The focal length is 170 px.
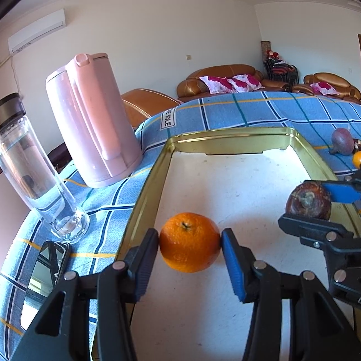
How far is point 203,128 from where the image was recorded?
0.33m

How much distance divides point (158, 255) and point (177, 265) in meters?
0.05

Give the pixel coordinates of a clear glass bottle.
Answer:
[30, 172]

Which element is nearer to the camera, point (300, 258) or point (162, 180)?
point (300, 258)

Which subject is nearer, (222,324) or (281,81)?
(222,324)

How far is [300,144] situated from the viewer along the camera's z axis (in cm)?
18.8

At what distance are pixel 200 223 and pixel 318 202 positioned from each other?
92 mm

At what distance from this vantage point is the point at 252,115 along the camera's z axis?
30.9 centimetres

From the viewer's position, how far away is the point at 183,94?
2346mm

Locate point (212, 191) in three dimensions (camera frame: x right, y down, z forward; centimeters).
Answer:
(3.9, 1.4, 20.5)

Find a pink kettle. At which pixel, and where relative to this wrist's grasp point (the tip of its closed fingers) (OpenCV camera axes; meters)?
(94, 119), offset (-0.114, -0.119, 0.056)

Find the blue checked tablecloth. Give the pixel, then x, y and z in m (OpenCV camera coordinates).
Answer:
(291, 111), at (0.245, -0.159, 0.298)

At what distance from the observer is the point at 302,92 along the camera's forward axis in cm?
226.8

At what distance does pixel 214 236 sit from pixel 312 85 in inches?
149.45

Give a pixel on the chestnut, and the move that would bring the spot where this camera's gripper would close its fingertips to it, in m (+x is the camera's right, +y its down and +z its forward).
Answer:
[308, 199], offset (0.090, -0.029, -0.028)

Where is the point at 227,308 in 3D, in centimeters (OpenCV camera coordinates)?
(3.5, 9.8, 10.0)

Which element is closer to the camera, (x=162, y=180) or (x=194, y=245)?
(x=194, y=245)

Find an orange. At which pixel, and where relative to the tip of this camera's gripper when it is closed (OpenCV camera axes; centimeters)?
[190,241], offset (0.0, -0.3, -2.5)

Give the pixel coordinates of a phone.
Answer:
(44, 275)

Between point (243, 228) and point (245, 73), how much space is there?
3.42 metres

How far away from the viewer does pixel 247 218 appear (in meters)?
0.16

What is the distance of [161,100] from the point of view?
113.0 cm

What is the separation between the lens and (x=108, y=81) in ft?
0.74
